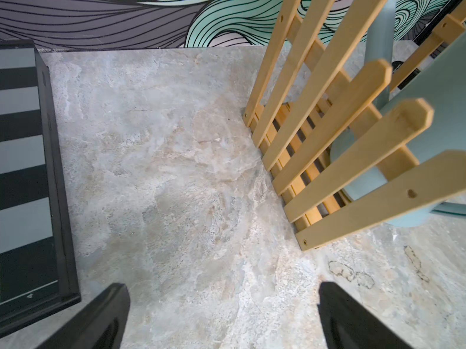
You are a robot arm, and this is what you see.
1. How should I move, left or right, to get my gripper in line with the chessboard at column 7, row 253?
left
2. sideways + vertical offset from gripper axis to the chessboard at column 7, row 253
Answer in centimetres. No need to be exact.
left by 17 centimetres and down by 3 centimetres
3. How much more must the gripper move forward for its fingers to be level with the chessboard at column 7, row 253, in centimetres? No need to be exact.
5 centimetres
